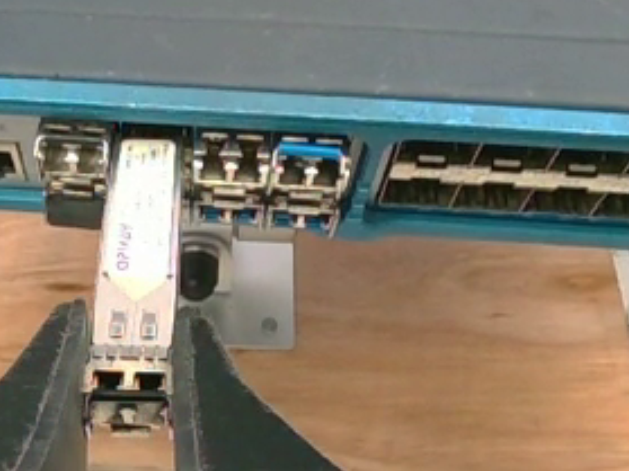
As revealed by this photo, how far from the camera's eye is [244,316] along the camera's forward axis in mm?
457

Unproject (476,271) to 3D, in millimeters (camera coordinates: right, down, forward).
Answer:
(84, 19, 490)

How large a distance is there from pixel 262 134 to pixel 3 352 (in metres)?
0.323

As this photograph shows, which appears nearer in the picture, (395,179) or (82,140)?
(82,140)

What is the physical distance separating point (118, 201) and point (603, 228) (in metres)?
0.104

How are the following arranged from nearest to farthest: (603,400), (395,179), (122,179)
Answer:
(122,179) → (395,179) → (603,400)

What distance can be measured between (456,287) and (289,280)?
88 millimetres

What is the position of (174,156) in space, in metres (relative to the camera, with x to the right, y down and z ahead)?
(-0.025, -0.014, 0.156)

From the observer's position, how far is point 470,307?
477 millimetres

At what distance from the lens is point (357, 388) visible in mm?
445

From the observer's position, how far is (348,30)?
16.5cm

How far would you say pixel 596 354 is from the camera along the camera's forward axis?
0.469m

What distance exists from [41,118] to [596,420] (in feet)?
1.189

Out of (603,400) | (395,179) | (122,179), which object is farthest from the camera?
(603,400)

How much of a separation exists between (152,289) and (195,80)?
3.9 centimetres

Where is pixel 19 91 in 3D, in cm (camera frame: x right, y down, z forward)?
(-5.2, -2.5, 14.9)

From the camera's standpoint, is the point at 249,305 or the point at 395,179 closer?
the point at 395,179

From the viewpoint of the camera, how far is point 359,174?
171 millimetres

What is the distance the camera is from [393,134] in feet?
0.521

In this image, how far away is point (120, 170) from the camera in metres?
0.153

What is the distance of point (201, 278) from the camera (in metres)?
0.428

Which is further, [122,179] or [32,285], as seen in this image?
[32,285]

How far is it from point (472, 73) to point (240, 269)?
12.63 inches
